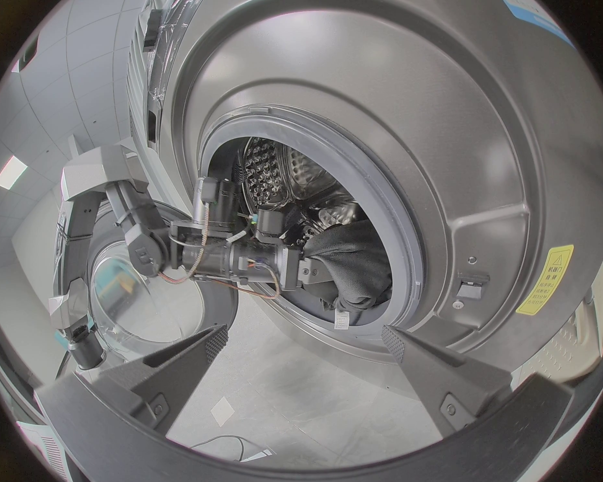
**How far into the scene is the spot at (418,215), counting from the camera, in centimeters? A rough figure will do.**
Around 8 centimeters.

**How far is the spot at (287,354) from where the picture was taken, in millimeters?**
541 millimeters from the camera.

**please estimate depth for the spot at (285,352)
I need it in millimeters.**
551 millimeters from the camera.

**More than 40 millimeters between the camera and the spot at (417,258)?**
yes

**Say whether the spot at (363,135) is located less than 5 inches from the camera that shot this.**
yes

